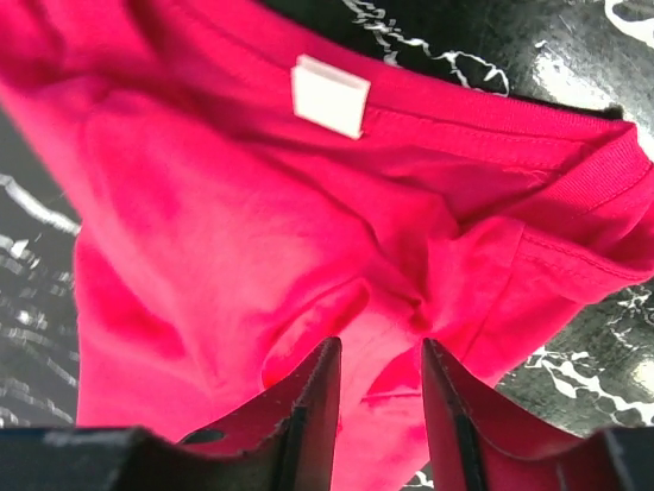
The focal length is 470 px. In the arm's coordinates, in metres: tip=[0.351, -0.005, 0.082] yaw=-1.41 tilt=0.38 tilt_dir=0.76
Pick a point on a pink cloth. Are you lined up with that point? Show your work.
Pink cloth: pixel (250, 234)
Where the gripper would land: (411, 263)
Offset right in the image ~ -0.072 m
Offset up in the image ~ 0.008 m
Image right, in the arm's axes = (cos(yaw), sin(yaw)) = (cos(-1.41), sin(-1.41)) = (0.160, -0.987)
Image up, in the arm's axes = (-sin(yaw), cos(yaw)) = (0.987, 0.160)
Move = offset right * image right + offset up * image up = -0.072 * (0.160, -0.987) + 0.008 * (0.987, 0.160) = (-0.004, 0.072) m
Target = tip + move = (0.351, -0.005) + (-0.004, 0.072) = (0.347, 0.067) m
Length of the move = sqrt((-0.004)**2 + 0.072**2) = 0.072 m
Lined up (within 0.02 m)? 0.072 >= 0.02, so no
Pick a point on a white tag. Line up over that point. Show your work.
White tag: pixel (328, 95)
Where the gripper would land: (411, 263)
Offset right in the image ~ -0.029 m
Offset up in the image ~ 0.067 m
Image right, in the arm's axes = (cos(yaw), sin(yaw)) = (cos(-1.41), sin(-1.41)) = (0.160, -0.987)
Image up, in the arm's axes = (-sin(yaw), cos(yaw)) = (0.987, 0.160)
Move = offset right * image right + offset up * image up = -0.029 * (0.160, -0.987) + 0.067 * (0.987, 0.160) = (0.061, 0.039) m
Target = tip + move = (0.351, -0.005) + (0.061, 0.039) = (0.412, 0.034) m
Length of the move = sqrt(0.061**2 + 0.039**2) = 0.072 m
Lined up to begin with (within 0.02 m)? 0.072 >= 0.02, so no
